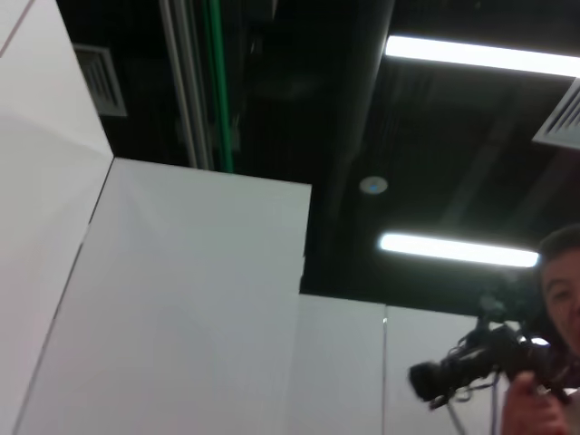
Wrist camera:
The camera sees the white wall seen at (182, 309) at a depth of 98 cm.
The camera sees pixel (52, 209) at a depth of 90 cm.
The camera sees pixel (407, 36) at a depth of 286 cm.
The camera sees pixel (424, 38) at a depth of 284 cm.
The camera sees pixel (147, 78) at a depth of 299 cm.
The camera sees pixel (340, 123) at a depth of 344 cm.
